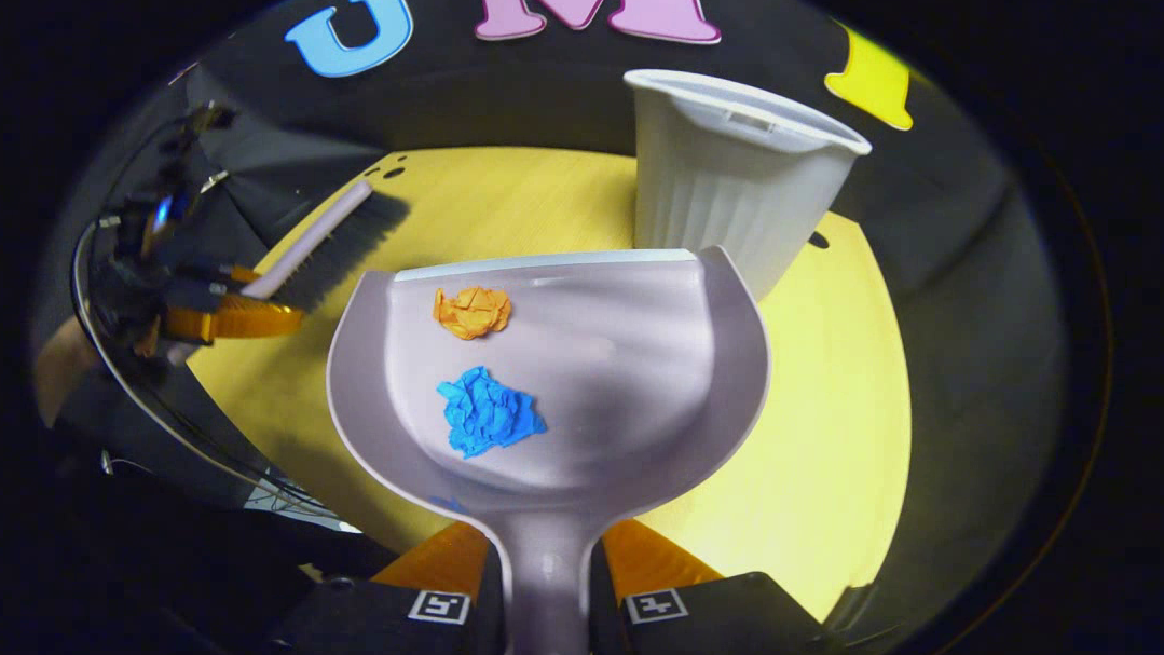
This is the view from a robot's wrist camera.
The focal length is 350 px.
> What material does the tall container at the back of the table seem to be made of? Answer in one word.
Plastic
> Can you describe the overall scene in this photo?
A gripper holds a pale dustpan carrying crumpled wads over a yellow tabletop. A container stands at the back of the table, and a second gripper on the left holds a brush. Large colourful letters decorate the dark backdrop.
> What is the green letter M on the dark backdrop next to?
The M is pink, not green; it's beside a blue letter.
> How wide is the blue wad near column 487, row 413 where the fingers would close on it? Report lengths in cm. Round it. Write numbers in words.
four centimetres
